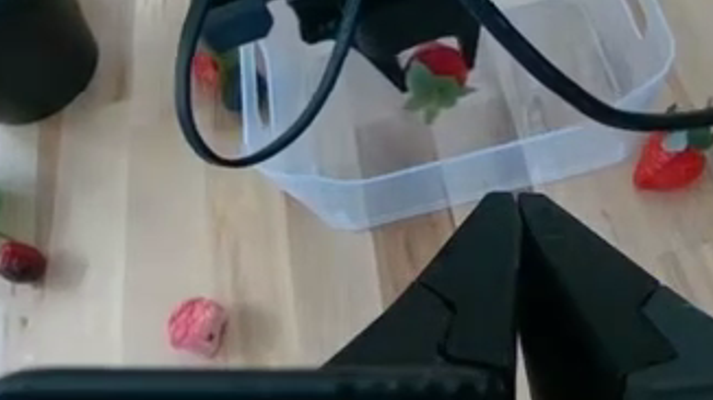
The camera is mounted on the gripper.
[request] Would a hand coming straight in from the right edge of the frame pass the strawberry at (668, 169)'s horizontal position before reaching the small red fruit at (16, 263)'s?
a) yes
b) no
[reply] a)
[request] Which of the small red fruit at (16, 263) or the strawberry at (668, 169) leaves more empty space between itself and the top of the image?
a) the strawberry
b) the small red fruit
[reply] b)
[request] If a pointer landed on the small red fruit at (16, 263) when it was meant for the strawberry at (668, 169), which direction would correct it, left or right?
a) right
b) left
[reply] a)
